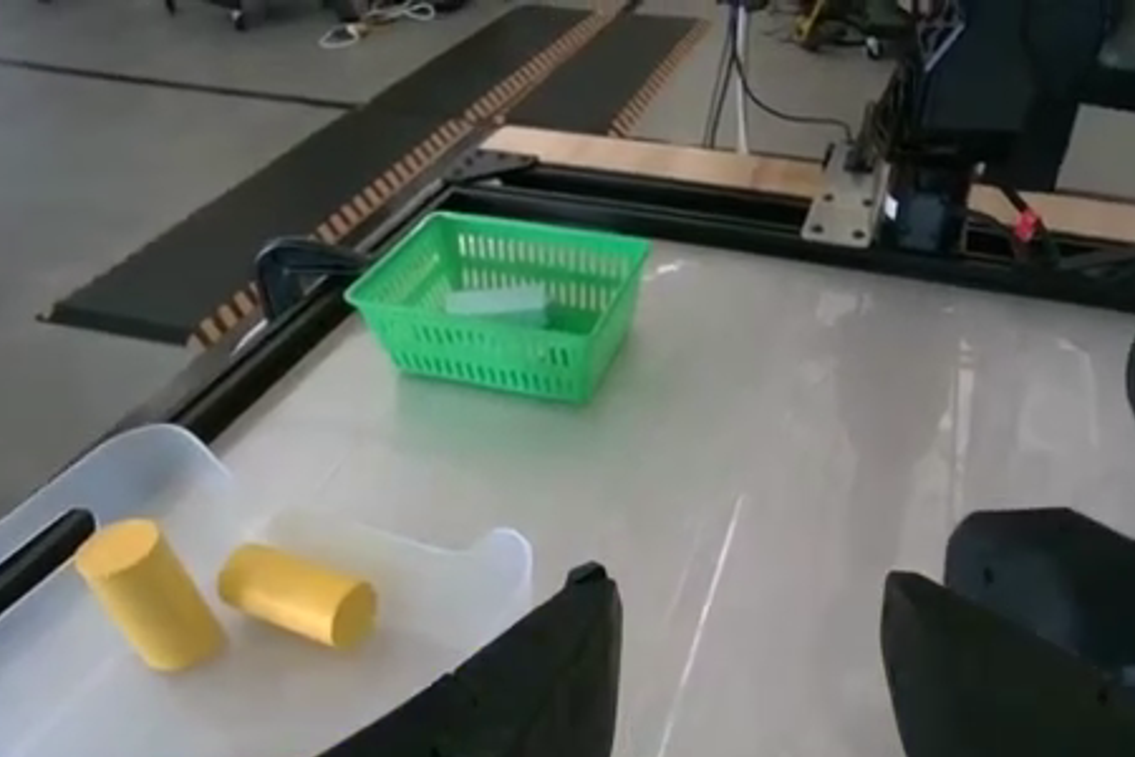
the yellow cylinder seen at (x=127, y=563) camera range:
30.5 cm.
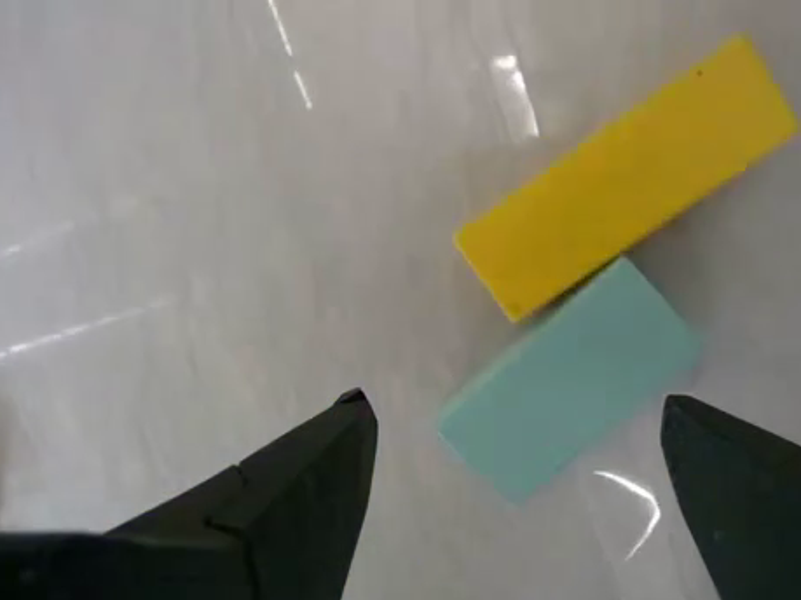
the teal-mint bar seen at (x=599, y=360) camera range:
14.2 cm.
